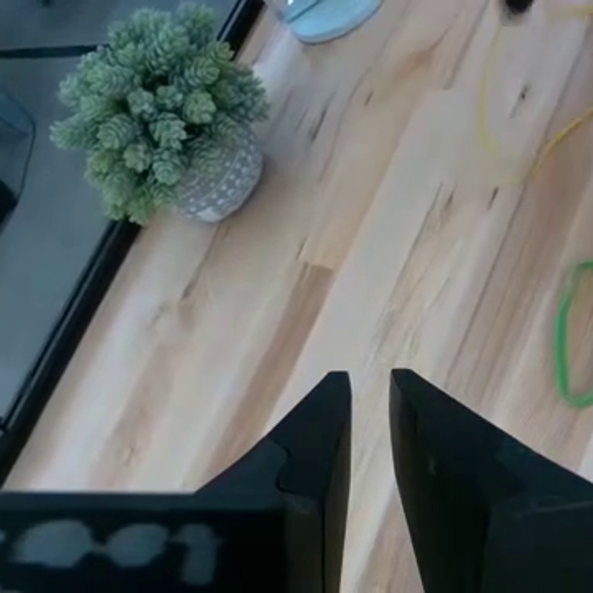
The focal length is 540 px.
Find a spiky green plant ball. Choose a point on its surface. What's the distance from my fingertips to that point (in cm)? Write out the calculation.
Where the fingertips would meet: at (374, 395), depth ≈ 11.0 cm
Spiky green plant ball: at (162, 98), depth ≈ 34.2 cm
Forward = object depth - fingertip depth = 34.2 - 11.0 = 23.2 cm
Right of the fingertips ≈ -11.4 cm
Down from the fingertips ≈ -15.0 cm
Total distance = sqrt(forward^2 + right^2 + down^2) = sqrt(23.2^2 + (-11.4)^2 + (-15.0)^2) = 29.9 cm
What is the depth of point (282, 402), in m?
0.343
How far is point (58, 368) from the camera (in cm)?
46.8
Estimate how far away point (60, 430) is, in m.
0.442
